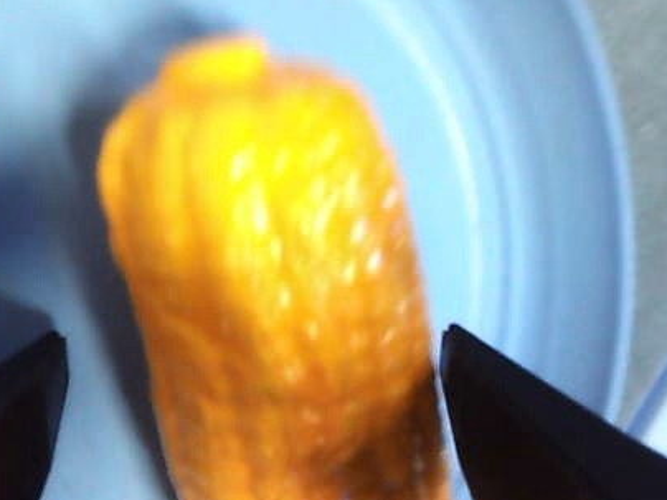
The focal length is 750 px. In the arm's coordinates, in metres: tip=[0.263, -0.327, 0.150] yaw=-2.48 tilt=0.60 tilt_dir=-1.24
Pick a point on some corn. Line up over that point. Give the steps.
Corn: at (276, 301)
Going straight down, the gripper lands at: (262, 349)
Gap right in the picture ~ -0.002 m
Gap up in the picture ~ 0.008 m
Picture right, in the arm's axes = (cos(yaw), sin(yaw)) = (cos(-2.48), sin(-2.48)) = (-0.789, -0.614)
Picture up, in the arm's axes = (-sin(yaw), cos(yaw)) = (0.614, -0.789)
Move = gap right * picture right + gap up * picture up = -0.002 * (-0.789, -0.614) + 0.008 * (0.614, -0.789) = (0.006, -0.005) m
Target = tip + move = (0.263, -0.327) + (0.006, -0.005) = (0.269, -0.332) m
Length of the move = sqrt(0.006**2 + (-0.005)**2) = 0.008 m
Already lined up (within 0.02 m)? 0.008 < 0.02, so yes
